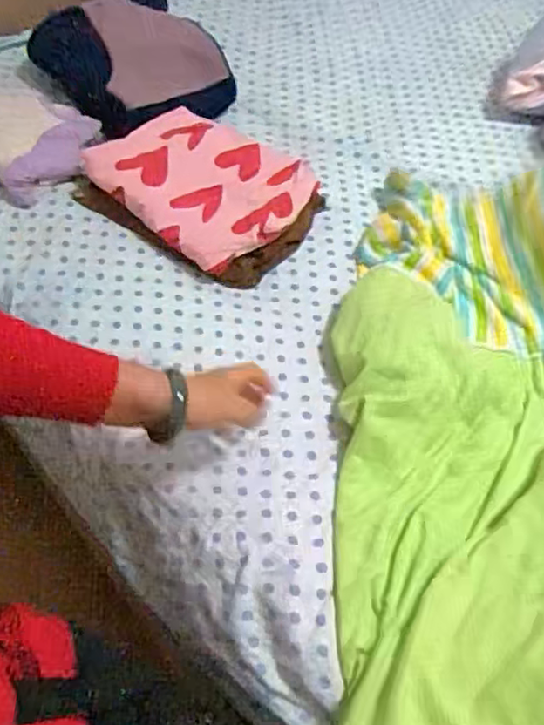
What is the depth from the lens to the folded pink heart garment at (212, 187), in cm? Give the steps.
Edges: (86, 147), (285, 259)
True span parallel to the image plane: about 31.1 cm
Span in the image = sqrt((285 - 86)^2 + (259 - 147)^2) = 228 px
Focal length: about 640 px
Depth = focal length * true span / span in the image = 640 * 31.1 / 228 = 87.3 cm
